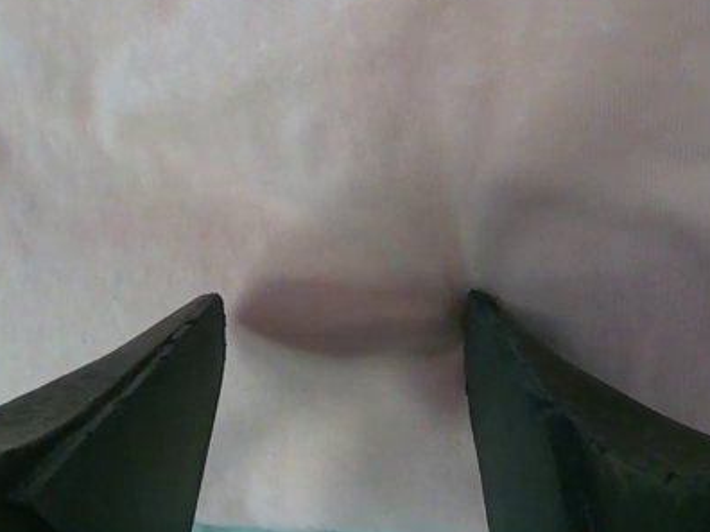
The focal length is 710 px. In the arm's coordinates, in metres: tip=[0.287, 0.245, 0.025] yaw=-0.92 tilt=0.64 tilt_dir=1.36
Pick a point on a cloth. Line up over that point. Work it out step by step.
Cloth: at (339, 68)
Where the gripper would land: (349, 308)
Offset right in the picture ≈ -0.002 m
Offset up in the picture ≈ 0.050 m
Picture right, in the arm's axes = (cos(yaw), sin(yaw)) = (cos(-0.92), sin(-0.92)) = (0.606, -0.796)
Picture up, in the arm's axes = (-sin(yaw), cos(yaw)) = (0.796, 0.606)
Move = offset right * picture right + offset up * picture up = -0.002 * (0.606, -0.796) + 0.050 * (0.796, 0.606) = (0.039, 0.032) m
Goal = tip + move = (0.287, 0.245) + (0.039, 0.032) = (0.326, 0.277) m
Distance to move = sqrt(0.039^2 + 0.032^2) = 0.050 m
Lined up already (within 0.02 m)? 0.050 >= 0.02, so no
